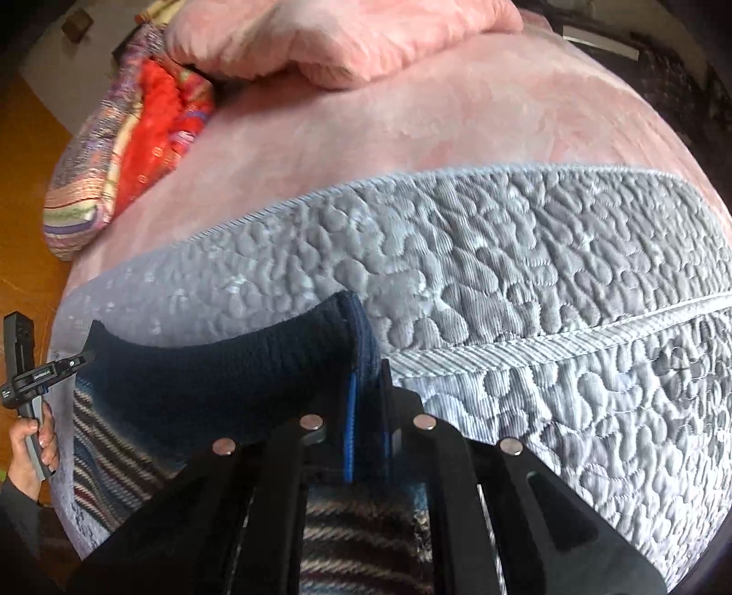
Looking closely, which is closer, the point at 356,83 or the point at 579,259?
the point at 579,259

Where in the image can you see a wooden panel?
(27, 182)

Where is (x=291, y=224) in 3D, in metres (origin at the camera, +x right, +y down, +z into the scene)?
(-0.070, -0.070, 0.245)

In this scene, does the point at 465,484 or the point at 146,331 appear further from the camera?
the point at 146,331

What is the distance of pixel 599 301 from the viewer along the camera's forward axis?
14.6 cm

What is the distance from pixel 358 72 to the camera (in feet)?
0.930

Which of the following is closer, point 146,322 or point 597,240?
point 597,240

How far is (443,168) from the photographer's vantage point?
0.222m

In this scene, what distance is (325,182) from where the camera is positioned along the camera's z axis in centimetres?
25.5

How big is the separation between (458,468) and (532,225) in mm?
185

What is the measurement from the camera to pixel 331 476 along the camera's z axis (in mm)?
67

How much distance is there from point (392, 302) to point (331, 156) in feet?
0.607

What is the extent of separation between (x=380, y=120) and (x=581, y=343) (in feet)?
0.979

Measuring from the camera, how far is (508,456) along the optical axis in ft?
0.213

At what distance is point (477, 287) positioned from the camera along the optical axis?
175mm

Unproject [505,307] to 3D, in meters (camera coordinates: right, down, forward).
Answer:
(0.088, 0.004, 0.164)

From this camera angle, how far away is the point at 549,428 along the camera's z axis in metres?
0.129

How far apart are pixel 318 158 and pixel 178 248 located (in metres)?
0.210
